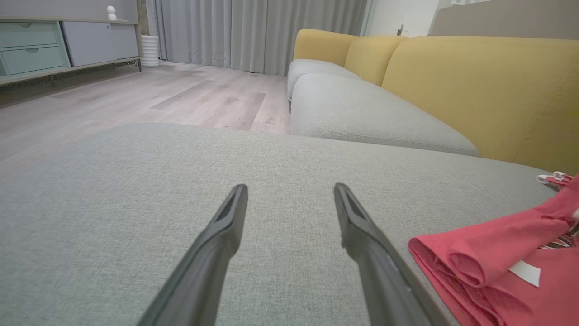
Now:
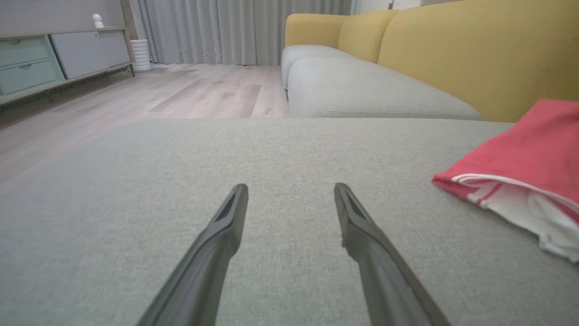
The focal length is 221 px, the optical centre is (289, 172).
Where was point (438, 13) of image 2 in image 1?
[444, 45]
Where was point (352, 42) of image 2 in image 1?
[358, 62]
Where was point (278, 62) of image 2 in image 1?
[285, 73]
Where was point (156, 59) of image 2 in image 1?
[165, 57]
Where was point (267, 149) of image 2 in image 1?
[261, 169]
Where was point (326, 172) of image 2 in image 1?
[318, 200]
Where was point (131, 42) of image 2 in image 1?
[142, 38]
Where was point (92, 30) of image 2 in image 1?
[104, 21]
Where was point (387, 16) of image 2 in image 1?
[395, 42]
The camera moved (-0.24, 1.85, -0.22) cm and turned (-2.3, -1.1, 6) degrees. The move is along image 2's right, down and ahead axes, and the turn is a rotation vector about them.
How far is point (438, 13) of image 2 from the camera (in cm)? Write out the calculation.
In image 1: (444, 45)
Lens distortion: too large to triangulate
Estimated depth ≈ 95.1 cm
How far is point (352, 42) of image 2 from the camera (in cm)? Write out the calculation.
In image 1: (358, 62)
Lens distortion: small
Corrected for the turn = (358, 62) rotated by (2.3, 1.1, -6) degrees = (352, 43)
Parallax in y = 43 − 42 = 1 px, too small to triangulate
Estimated depth ≈ 204.7 cm
